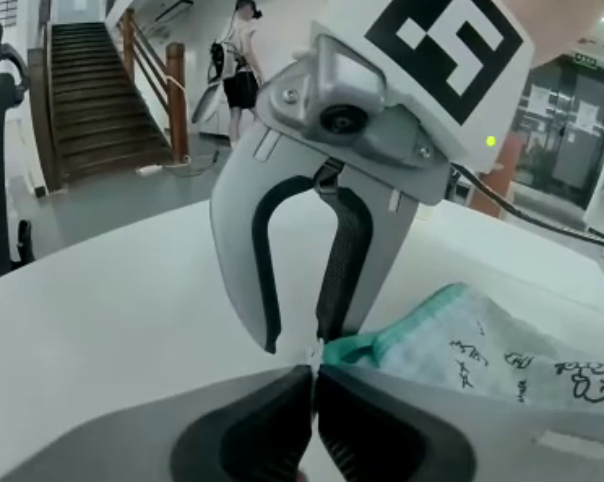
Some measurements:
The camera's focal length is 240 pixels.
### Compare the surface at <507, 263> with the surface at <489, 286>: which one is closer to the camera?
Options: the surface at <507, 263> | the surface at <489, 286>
the surface at <489, 286>

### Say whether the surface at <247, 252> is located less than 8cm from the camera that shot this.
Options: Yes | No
No

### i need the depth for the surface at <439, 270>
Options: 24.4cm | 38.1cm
24.4cm

